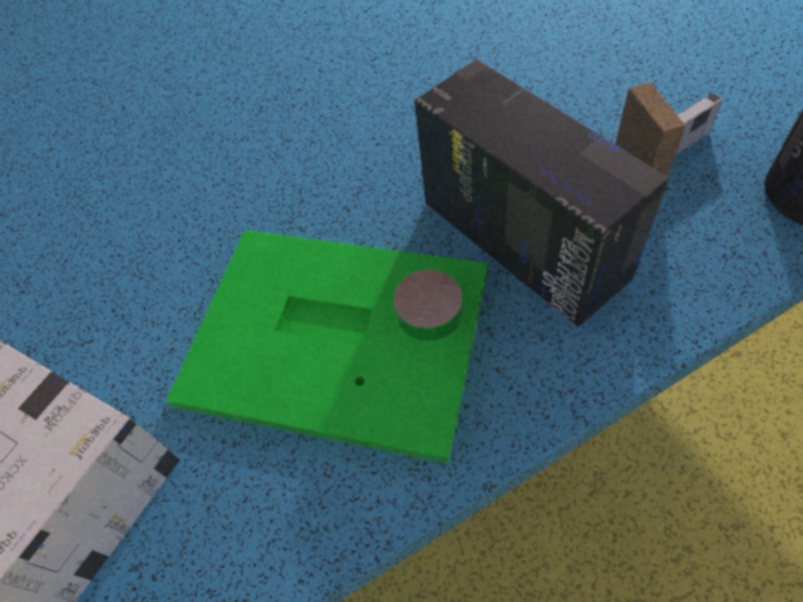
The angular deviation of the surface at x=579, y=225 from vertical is 1 degree.
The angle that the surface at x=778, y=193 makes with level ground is 90 degrees.
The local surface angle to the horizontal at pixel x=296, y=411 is 0 degrees.
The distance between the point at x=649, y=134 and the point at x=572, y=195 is 0.132 m.
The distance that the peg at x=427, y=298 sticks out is 0.018 m.
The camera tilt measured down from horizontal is 57 degrees.
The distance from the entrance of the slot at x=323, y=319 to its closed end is 0.007 m.
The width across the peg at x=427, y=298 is 0.047 m.
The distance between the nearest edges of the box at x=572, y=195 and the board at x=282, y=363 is 0.011 m.
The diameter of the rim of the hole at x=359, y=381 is 0.007 m.
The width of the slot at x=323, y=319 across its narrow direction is 0.030 m.
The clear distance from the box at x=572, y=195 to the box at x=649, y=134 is 0.064 m.
